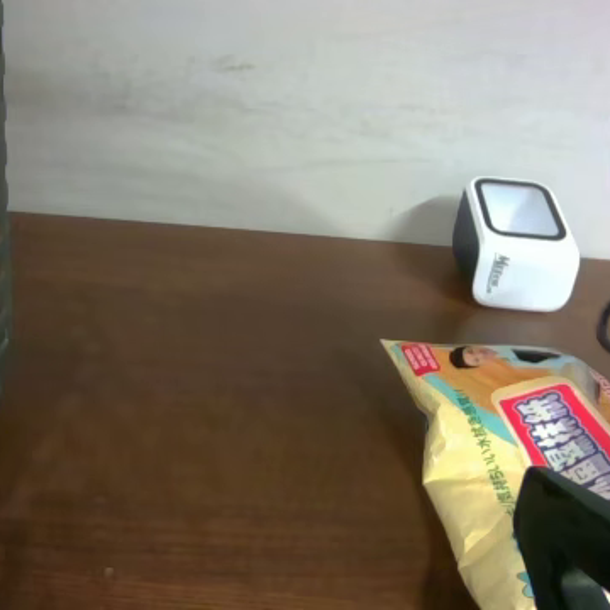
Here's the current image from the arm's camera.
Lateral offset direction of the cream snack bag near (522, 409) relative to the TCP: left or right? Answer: Right
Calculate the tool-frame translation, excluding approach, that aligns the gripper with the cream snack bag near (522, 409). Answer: Right 15.4 cm, then down 11.7 cm
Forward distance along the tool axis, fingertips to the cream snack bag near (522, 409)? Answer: 18.3 cm
